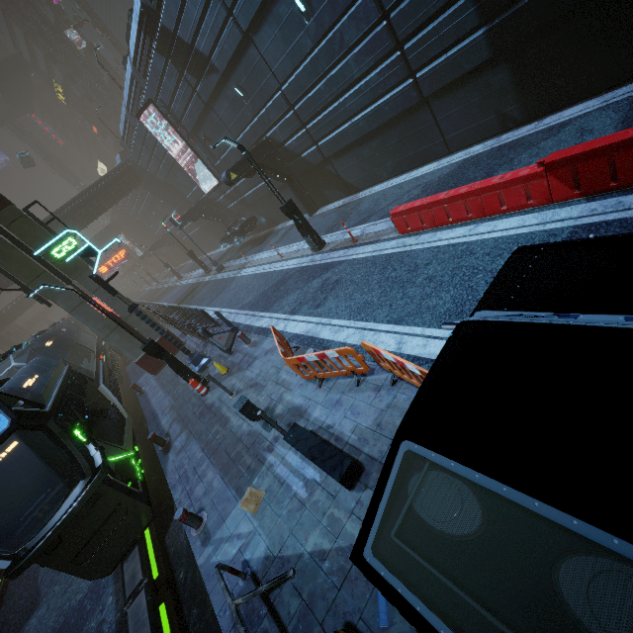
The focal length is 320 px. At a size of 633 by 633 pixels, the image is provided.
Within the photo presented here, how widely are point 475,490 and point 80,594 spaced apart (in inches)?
502

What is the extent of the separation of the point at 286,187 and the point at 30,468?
18160 millimetres

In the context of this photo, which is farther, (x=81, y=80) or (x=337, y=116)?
(x=81, y=80)

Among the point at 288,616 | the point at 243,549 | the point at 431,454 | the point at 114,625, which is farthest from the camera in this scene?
the point at 114,625

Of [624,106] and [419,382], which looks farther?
[624,106]

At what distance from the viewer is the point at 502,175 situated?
7.32 metres

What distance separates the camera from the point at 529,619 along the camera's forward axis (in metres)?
1.73

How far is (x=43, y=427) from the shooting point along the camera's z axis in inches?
291

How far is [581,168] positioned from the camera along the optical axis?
6094 mm

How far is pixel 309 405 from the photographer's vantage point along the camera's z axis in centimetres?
717

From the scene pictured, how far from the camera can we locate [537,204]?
700cm

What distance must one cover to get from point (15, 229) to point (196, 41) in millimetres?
12268

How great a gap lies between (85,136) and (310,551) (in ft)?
306

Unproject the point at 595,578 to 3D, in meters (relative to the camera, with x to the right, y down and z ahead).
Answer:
(1.45, 1.36, 1.64)

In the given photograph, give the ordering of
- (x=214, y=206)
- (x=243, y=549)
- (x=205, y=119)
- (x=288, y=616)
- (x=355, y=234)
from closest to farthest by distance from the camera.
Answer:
1. (x=288, y=616)
2. (x=243, y=549)
3. (x=355, y=234)
4. (x=205, y=119)
5. (x=214, y=206)

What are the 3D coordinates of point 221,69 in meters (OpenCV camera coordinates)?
(-4.79, -12.38, 15.88)

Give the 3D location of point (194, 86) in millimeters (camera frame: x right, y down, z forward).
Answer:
(-6941, -13067, 17984)

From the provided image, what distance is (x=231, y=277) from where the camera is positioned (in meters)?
21.5

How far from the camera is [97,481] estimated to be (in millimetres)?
7227

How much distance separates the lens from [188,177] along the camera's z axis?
27.6 m

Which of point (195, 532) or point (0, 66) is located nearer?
point (195, 532)

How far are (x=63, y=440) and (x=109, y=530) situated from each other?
2477 mm

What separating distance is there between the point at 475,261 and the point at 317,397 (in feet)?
15.3
